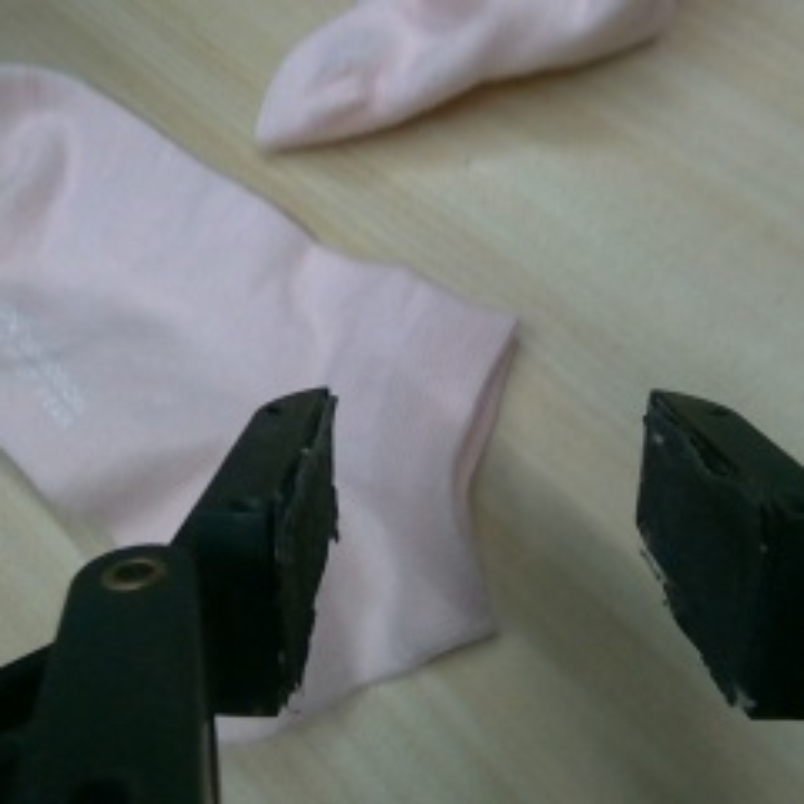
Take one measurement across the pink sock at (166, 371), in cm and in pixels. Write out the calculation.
True span ≈ 7.8 cm
Opposite edges: (51, 500), (297, 226)
Span in pixels = sqrt((297 - 51)^2 + (500 - 226)^2) = 368 px
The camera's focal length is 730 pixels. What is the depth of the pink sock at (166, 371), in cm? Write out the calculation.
Depth = focal length * true span / span in pixels = 730 * 7.8 / 368 = 15.5 cm
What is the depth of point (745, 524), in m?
0.074
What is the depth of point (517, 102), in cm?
16.4
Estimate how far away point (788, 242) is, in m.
0.143
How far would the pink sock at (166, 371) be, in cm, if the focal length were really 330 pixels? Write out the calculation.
Depth = focal length * true span / span in pixels = 330 * 7.8 / 368 = 7.0 cm
